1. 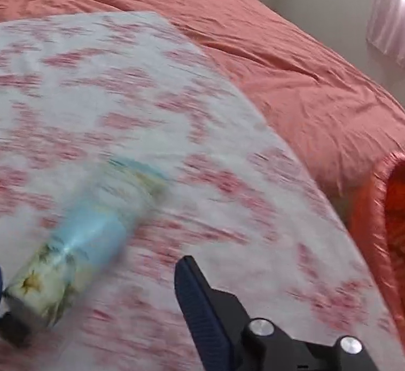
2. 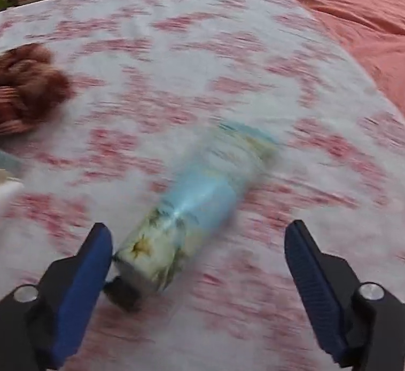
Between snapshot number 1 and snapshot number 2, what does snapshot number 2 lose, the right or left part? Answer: right
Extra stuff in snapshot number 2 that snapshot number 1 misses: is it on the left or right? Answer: left
